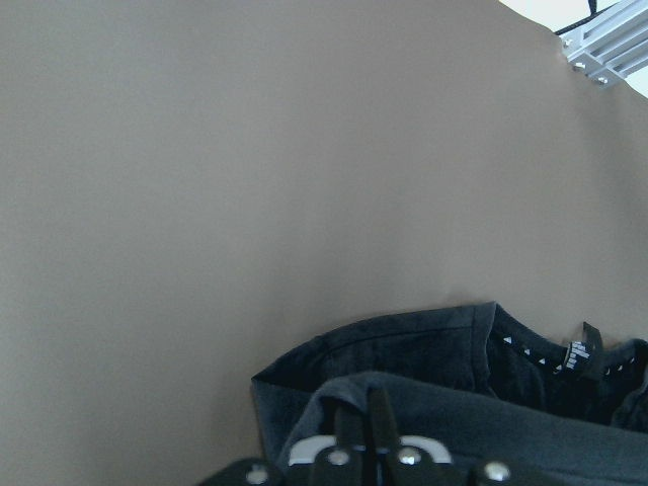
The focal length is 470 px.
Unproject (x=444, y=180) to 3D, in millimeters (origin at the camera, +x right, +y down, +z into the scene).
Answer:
(94, -51, 369)

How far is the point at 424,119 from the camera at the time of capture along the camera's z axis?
0.38 metres

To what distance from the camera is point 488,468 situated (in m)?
0.11

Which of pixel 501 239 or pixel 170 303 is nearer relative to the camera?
pixel 170 303

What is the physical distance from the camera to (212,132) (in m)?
0.30

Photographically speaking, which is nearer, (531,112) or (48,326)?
(48,326)

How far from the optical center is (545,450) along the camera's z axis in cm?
20.7

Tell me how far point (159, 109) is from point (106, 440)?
7.40 inches

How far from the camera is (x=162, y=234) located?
26.8cm

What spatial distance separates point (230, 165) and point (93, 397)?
151mm

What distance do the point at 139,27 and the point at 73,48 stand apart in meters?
0.04

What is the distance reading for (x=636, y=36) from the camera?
16.62 inches

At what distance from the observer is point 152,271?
0.856 feet

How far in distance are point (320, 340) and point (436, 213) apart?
13.8 centimetres

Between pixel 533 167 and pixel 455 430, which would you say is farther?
pixel 533 167

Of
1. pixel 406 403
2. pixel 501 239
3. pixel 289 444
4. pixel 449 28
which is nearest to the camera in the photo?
pixel 289 444

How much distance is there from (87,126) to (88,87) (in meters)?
0.03

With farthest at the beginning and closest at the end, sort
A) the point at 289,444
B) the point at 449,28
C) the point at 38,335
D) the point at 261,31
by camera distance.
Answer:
the point at 449,28
the point at 261,31
the point at 38,335
the point at 289,444

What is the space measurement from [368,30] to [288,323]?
24.5 cm

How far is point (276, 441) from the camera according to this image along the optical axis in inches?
10.13

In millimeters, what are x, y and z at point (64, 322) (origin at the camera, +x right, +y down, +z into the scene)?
(-132, 39, 238)

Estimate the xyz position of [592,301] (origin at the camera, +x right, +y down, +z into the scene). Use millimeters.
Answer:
(232, 48, 407)

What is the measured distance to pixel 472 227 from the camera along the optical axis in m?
0.37
